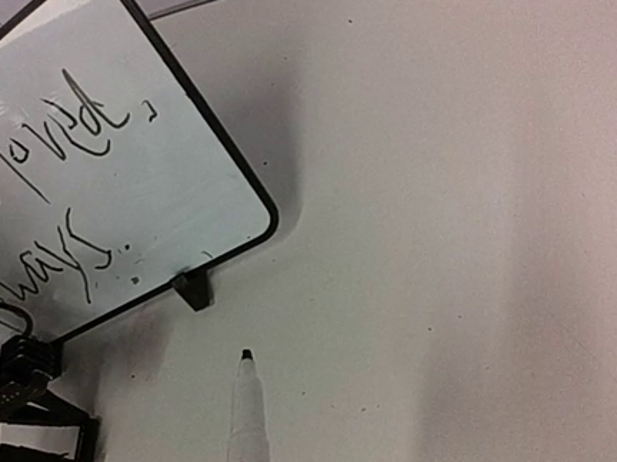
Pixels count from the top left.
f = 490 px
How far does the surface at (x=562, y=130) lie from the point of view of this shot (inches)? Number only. 12.1
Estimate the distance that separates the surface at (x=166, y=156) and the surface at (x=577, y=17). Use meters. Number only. 0.346
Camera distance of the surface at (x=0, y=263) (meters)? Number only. 0.315
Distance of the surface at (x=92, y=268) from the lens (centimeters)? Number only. 32.8
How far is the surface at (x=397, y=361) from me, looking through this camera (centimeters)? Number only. 28.0
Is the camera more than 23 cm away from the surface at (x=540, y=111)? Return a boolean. True
